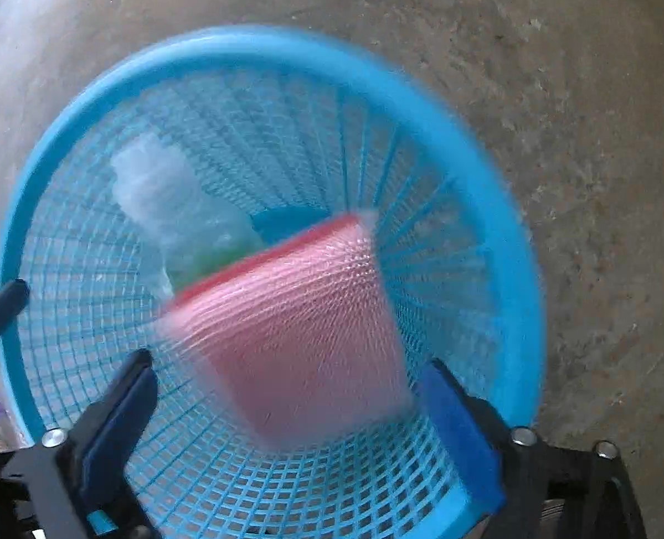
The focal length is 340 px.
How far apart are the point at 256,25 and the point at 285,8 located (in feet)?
0.111

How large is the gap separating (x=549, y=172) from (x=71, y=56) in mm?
582

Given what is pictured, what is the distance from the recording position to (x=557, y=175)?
231 mm

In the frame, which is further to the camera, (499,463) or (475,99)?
(475,99)

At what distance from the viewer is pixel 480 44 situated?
23.8 centimetres

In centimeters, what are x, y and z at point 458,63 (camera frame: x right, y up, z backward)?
(11.5, 17.5, -24.1)

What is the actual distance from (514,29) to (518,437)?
1.123 feet

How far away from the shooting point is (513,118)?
23.6cm

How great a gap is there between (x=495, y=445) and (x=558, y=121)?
0.937ft

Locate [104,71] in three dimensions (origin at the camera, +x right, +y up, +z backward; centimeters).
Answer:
(-26.1, 24.4, -28.9)

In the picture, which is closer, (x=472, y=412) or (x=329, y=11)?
(x=472, y=412)

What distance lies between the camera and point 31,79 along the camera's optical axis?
315mm

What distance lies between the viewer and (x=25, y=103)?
315 millimetres

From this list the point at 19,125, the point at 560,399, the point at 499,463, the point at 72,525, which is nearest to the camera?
the point at 72,525

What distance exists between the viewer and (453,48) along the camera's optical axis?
24.1 cm

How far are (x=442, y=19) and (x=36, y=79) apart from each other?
22.09 inches

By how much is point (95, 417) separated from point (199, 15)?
1.257 ft

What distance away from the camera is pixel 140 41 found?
0.924 feet

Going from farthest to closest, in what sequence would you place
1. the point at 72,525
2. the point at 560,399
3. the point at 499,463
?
the point at 560,399 > the point at 499,463 > the point at 72,525

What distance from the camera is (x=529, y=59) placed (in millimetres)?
232

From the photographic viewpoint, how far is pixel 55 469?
46 millimetres

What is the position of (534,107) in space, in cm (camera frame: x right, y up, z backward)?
(18.0, 13.8, -23.2)

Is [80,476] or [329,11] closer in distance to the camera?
[80,476]
